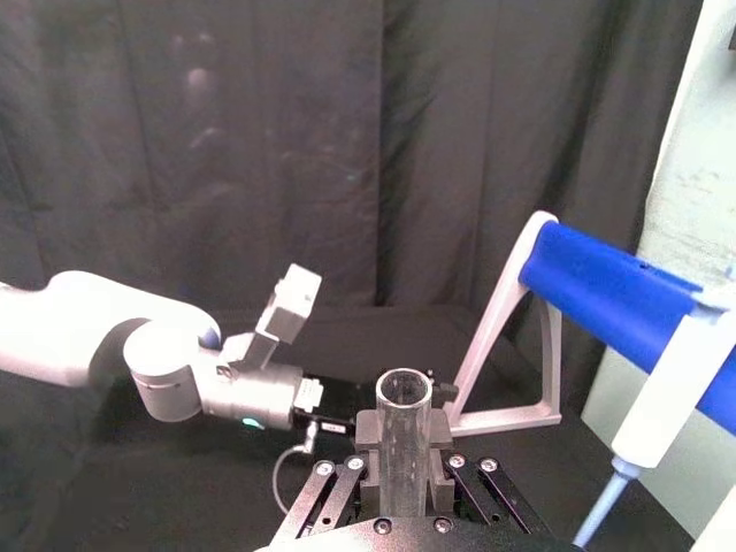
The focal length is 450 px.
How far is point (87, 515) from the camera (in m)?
0.42
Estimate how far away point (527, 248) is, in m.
0.47
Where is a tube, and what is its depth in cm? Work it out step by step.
Position in the image: (403, 388)
Endpoints: (380, 442), (429, 442)
Size in pixels = 429 - 380 = 49 px
True size ≈ 1.5 cm
Distance = focal length · true size / size in pixels = 450 · 1.5 / 49 = 13.8 cm
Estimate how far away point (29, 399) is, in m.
0.88
